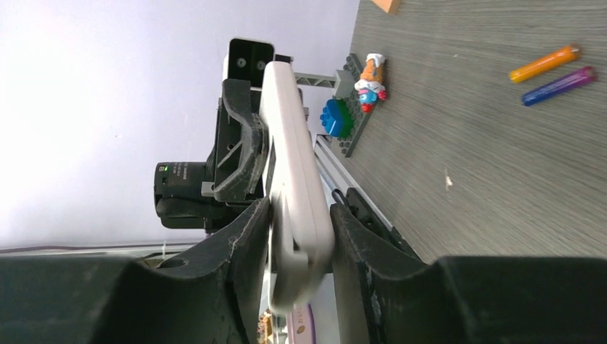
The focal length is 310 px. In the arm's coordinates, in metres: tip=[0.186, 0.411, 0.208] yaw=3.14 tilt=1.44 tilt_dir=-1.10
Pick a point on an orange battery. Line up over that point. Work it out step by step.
Orange battery: at (567, 54)
Spot straight below the gripper: (581, 216)
Gap right in the image ≈ 0.017 m (measured in the arm's xy plane; from this camera angle, the point appears left of the landing spot)
Gap up in the image ≈ 0.106 m
Image right, in the arm's axes = (cos(yaw), sin(yaw)) = (cos(3.14), sin(3.14)) = (-1.000, 0.002)
Image up, in the arm's axes = (-sin(yaw), cos(yaw)) = (-0.002, -1.000)
Move = gap right × image right + gap up × image up = 0.017 × (-1.000, 0.002) + 0.106 × (-0.002, -1.000) = (-0.017, -0.106) m
Target = tip + move = (0.186, 0.411) + (-0.017, -0.106) = (0.169, 0.305) m
Length of the move = √((-0.017)² + (-0.106)²) = 0.107 m
Lined up already (within 0.02 m)? 0.107 ≥ 0.02, so no
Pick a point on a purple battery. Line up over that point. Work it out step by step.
Purple battery: at (583, 77)
Spot straight below the gripper: (581, 216)
Gap right in the image ≈ 0.022 m
Gap up in the image ≈ 0.087 m
Image right, in the arm's axes = (cos(yaw), sin(yaw)) = (cos(3.14), sin(3.14)) = (-1.000, 0.002)
Image up, in the arm's axes = (-sin(yaw), cos(yaw)) = (-0.002, -1.000)
Move = gap right × image right + gap up × image up = 0.022 × (-1.000, 0.002) + 0.087 × (-0.002, -1.000) = (-0.022, -0.087) m
Target = tip + move = (0.186, 0.411) + (-0.022, -0.087) = (0.164, 0.324) m
Length of the move = √((-0.022)² + (-0.087)²) = 0.090 m
Lined up already (within 0.02 m)? 0.090 ≥ 0.02, so no
